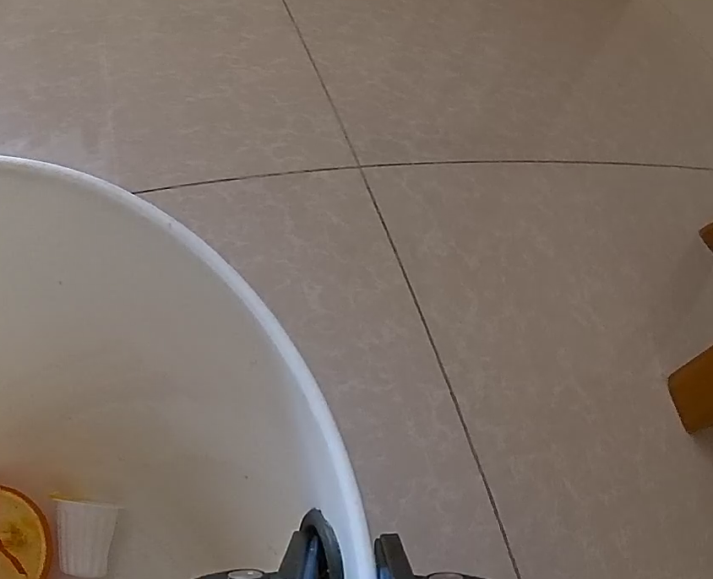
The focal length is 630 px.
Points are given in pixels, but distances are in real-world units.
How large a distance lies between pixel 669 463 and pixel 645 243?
24.6cm

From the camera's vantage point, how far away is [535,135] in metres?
0.660

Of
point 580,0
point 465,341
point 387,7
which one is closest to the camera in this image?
point 465,341

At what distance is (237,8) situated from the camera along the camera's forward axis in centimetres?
66.3

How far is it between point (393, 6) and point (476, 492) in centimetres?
59.8

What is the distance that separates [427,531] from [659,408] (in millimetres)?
252

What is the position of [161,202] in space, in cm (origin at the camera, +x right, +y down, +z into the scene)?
(-16.1, -7.6, 49.9)

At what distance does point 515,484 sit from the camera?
434 millimetres

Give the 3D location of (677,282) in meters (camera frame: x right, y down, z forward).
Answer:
(0.336, -0.018, 0.594)

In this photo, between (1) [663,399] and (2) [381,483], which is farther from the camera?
(1) [663,399]

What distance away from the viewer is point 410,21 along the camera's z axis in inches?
28.46

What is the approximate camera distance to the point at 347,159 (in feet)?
1.868

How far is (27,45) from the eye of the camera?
56.8 centimetres

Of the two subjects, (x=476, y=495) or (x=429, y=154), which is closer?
(x=476, y=495)

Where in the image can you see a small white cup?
(83, 534)

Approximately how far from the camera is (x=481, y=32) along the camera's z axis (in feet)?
2.464

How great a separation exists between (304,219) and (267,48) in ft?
0.777

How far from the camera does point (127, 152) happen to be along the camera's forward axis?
518 millimetres
